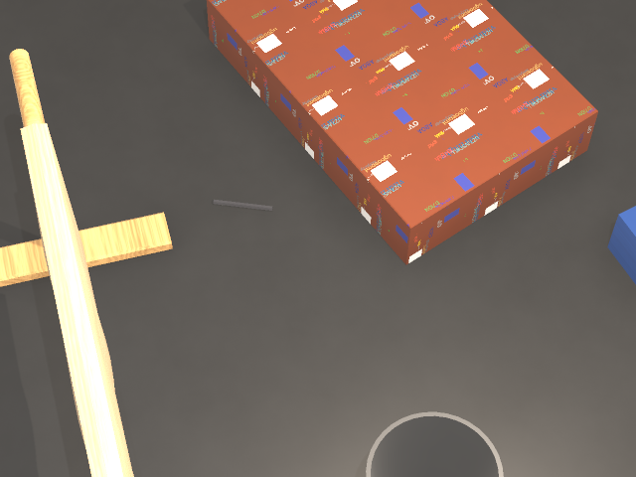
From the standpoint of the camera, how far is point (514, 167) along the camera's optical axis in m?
1.179

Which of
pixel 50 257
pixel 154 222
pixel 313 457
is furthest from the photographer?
pixel 154 222

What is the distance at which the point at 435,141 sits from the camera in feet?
3.881

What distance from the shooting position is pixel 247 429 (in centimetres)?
111.4

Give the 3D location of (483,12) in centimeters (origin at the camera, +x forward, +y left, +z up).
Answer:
(125.1, -13.6, 18.6)

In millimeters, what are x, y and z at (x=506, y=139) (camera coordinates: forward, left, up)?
(1185, -147, 77)

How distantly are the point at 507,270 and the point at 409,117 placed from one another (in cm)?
14.2

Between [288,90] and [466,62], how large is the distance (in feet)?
0.478

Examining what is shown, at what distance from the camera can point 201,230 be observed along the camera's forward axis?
120.3 cm

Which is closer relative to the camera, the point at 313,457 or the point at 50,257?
the point at 50,257

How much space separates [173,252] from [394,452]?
274 mm

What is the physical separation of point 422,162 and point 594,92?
0.196m

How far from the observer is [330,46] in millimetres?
1231

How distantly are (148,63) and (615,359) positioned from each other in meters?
0.461

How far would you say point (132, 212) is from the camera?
1.211 m

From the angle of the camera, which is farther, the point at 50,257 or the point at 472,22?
the point at 472,22

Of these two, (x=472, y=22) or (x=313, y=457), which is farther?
(x=472, y=22)

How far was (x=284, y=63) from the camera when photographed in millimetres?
1221

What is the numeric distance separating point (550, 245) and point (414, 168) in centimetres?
12.8

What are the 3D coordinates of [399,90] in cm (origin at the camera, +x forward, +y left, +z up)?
(120.8, -6.5, 11.7)

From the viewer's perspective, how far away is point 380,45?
1232 mm

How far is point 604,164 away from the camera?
1241mm

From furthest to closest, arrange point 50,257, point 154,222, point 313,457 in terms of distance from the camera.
point 154,222 → point 313,457 → point 50,257
